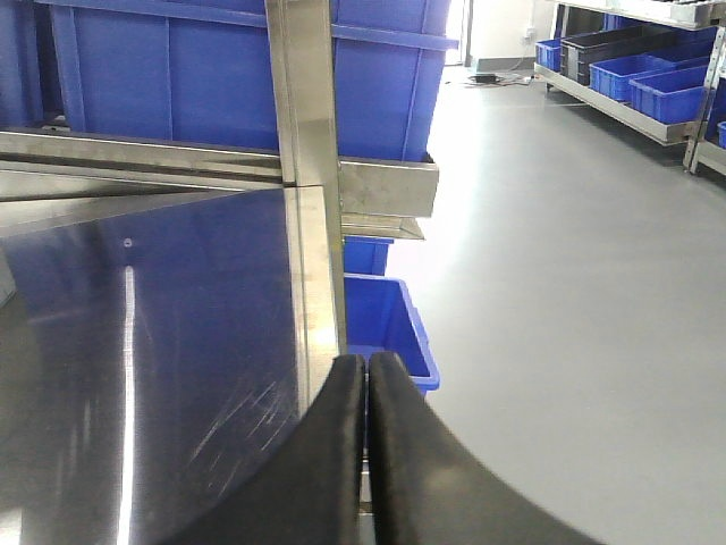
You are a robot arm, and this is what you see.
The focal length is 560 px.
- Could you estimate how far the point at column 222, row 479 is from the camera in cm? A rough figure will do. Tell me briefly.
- 28 centimetres.
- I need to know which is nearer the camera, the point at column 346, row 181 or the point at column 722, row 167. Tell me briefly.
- The point at column 346, row 181 is in front.
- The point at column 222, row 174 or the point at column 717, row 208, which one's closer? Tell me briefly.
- The point at column 222, row 174 is nearer the lens.
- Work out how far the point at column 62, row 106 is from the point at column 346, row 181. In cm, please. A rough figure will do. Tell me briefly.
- About 38 centimetres.
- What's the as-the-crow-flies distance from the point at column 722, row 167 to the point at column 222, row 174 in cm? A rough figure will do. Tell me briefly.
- Best guess: 268 centimetres.
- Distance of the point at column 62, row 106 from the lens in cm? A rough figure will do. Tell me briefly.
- The point at column 62, row 106 sits about 73 centimetres away.
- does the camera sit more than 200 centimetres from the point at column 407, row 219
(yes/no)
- No.
